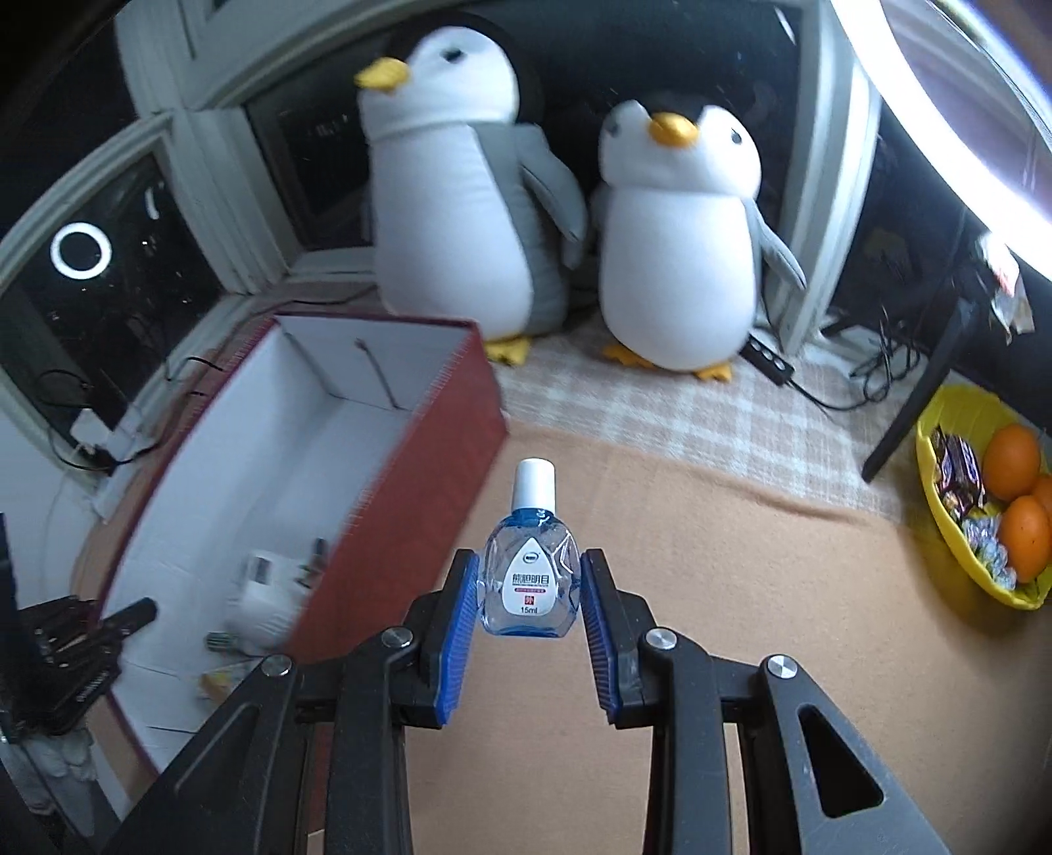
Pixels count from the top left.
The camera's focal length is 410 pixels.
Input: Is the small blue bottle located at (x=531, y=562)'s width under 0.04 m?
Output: Yes.
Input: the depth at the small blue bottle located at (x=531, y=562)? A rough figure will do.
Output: The small blue bottle located at (x=531, y=562) sits about 12 cm away.
